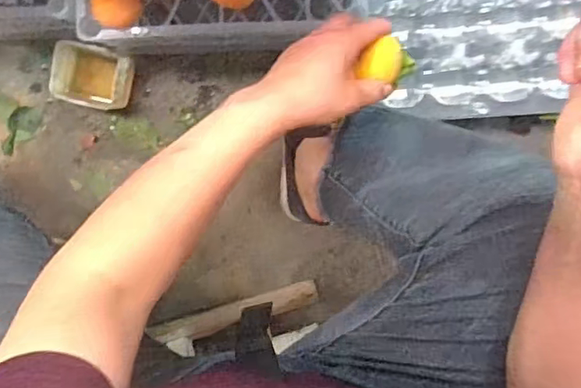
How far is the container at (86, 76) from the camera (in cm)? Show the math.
Edge pixels: (49, 68), (133, 85)
Real span: about 11.4 cm
Span in pixels = sqrt((133 - 49)^2 + (85 - 68)^2) = 86 px
Focal length: about 550 px
Depth = focal length * real span / span in pixels = 550 * 11.4 / 86 = 72.9 cm
